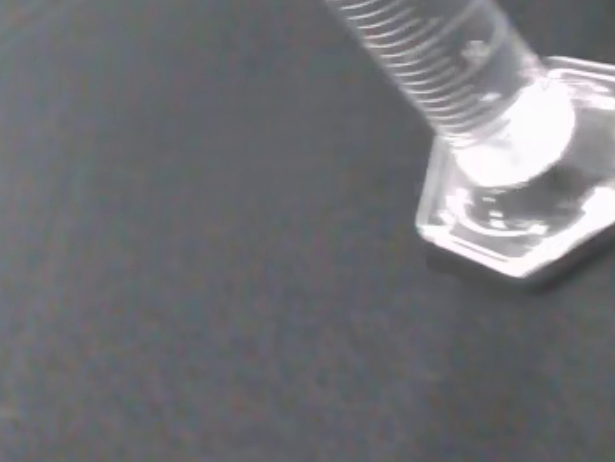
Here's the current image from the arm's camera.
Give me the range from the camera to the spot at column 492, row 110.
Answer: The camera is 22.2 cm from the spot at column 492, row 110.
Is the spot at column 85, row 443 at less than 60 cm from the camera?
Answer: yes
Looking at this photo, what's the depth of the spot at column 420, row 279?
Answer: Approximately 25.2 cm.
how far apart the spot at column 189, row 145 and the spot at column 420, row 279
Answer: I get 13.2 cm.
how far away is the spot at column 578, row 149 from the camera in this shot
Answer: Its depth is about 23.1 cm.
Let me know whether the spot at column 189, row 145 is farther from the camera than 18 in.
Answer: no
